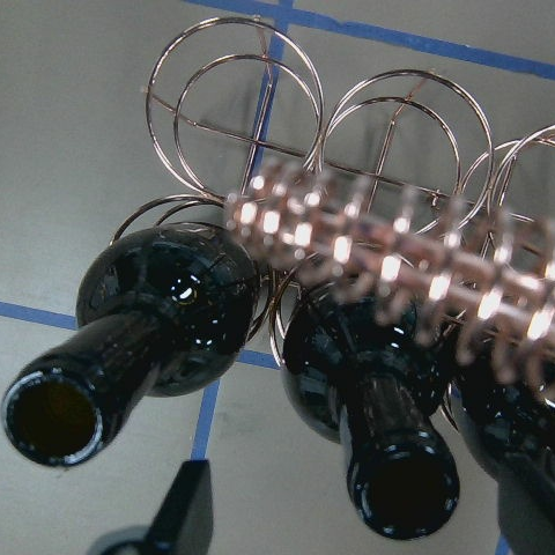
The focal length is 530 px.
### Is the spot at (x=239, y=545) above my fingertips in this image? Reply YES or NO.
NO.

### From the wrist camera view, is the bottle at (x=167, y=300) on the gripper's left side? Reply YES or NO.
YES

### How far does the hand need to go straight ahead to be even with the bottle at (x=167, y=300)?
Still 4.2 cm.

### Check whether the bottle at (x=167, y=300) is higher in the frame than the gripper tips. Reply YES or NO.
YES.

